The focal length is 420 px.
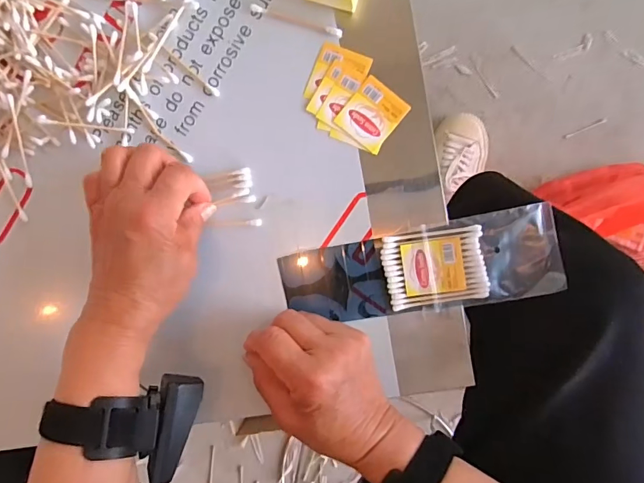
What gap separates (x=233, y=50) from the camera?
33.2cm

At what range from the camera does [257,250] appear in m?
0.331

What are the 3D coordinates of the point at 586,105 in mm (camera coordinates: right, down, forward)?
(449, -231, 747)

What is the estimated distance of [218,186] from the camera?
0.331 metres

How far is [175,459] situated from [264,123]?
10.02 inches

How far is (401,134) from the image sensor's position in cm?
32.5

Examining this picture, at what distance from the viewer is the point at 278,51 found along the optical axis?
1.079 ft

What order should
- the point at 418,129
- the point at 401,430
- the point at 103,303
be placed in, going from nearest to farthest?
1. the point at 103,303
2. the point at 401,430
3. the point at 418,129

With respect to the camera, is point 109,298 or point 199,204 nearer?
point 109,298

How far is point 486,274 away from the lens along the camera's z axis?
12.50 inches

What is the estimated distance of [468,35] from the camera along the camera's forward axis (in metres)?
0.759

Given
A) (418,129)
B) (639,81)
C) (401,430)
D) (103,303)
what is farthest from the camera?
(639,81)

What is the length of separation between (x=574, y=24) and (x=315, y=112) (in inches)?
26.63

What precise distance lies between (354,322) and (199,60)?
23.8 centimetres

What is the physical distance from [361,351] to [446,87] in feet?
2.032

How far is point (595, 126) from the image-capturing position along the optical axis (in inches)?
29.35

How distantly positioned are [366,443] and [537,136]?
2.184 feet

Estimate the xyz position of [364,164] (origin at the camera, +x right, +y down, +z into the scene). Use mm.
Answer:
(32, -59, 328)

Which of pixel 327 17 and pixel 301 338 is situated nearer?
pixel 301 338

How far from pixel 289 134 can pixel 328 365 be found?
176mm

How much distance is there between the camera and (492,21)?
29.45 inches

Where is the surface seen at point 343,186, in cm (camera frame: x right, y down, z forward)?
(1.6, -4.2, 32.9)

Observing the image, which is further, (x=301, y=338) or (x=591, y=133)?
(x=591, y=133)
